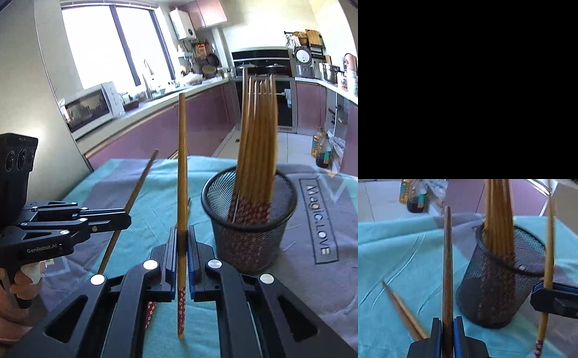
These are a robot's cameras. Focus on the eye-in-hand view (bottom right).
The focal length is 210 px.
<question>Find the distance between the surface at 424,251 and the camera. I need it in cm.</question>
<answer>About 29.5 cm from the camera.</answer>
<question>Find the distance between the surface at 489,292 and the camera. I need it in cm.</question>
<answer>About 21.3 cm from the camera.</answer>
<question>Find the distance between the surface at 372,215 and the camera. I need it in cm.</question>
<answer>About 159.4 cm from the camera.</answer>
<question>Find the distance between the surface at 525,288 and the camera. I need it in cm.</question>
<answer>About 19.6 cm from the camera.</answer>
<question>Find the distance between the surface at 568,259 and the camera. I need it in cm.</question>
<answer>About 41.4 cm from the camera.</answer>
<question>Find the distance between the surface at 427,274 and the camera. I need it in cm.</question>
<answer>About 26.7 cm from the camera.</answer>
